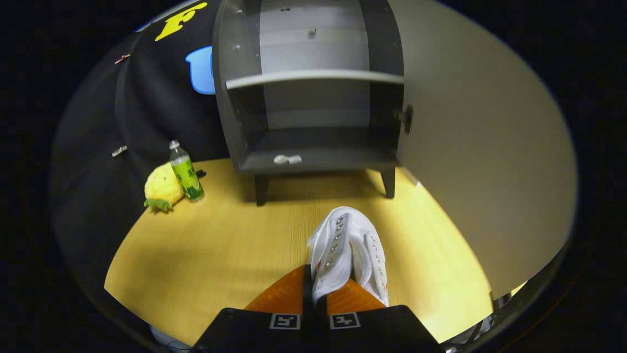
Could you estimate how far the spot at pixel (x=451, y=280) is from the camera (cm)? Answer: Relative to the camera, the spot at pixel (x=451, y=280) sits at a depth of 20.7 centimetres.
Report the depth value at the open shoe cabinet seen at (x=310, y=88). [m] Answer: The camera sees the open shoe cabinet seen at (x=310, y=88) at a depth of 0.527 metres.
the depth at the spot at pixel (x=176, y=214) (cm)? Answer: The estimated depth of the spot at pixel (x=176, y=214) from the camera is 40.9 centimetres.
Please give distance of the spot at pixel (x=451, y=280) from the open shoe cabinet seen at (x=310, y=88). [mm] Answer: Going straight from the spot at pixel (x=451, y=280) to the open shoe cabinet seen at (x=310, y=88) covers 677 millimetres.
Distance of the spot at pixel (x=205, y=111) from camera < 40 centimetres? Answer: no
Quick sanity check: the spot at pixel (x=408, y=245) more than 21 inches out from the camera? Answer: no
